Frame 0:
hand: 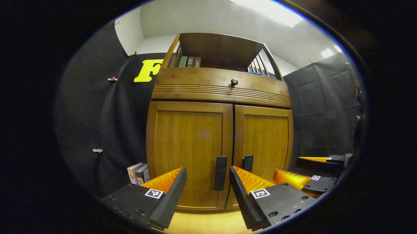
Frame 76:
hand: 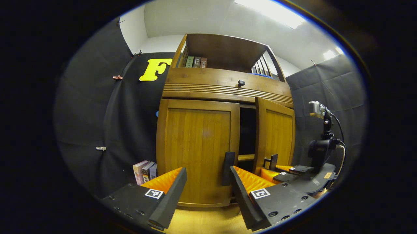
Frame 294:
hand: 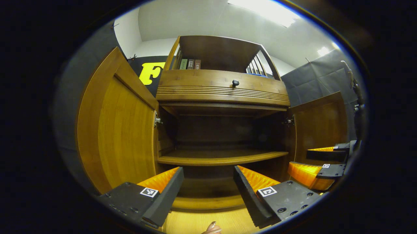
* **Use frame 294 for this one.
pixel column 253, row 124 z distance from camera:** 0.67 metres
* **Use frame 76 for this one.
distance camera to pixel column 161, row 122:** 0.32 metres
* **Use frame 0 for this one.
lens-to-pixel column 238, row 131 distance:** 0.32 metres
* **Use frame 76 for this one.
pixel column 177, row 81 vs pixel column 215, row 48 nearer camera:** pixel column 177, row 81
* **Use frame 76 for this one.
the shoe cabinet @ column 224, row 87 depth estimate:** 0.36 metres
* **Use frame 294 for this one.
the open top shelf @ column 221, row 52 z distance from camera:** 0.64 metres
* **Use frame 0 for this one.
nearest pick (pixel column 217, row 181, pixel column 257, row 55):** pixel column 217, row 181
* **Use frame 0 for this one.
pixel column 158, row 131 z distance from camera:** 0.30 metres
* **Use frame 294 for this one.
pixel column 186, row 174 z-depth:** 0.60 metres
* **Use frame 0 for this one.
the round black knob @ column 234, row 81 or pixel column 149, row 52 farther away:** pixel column 149, row 52
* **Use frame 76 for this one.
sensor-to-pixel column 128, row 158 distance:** 0.61 metres
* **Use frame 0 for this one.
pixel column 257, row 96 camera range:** 0.34 metres
